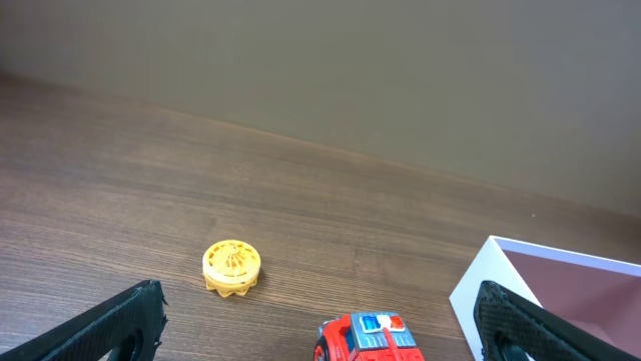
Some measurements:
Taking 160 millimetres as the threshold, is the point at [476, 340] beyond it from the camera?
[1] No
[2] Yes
[2]
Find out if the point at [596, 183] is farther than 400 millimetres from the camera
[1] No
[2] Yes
[2]
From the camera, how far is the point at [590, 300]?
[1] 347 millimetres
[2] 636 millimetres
[1]
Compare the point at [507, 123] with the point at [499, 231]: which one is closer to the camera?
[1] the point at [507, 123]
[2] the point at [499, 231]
[2]
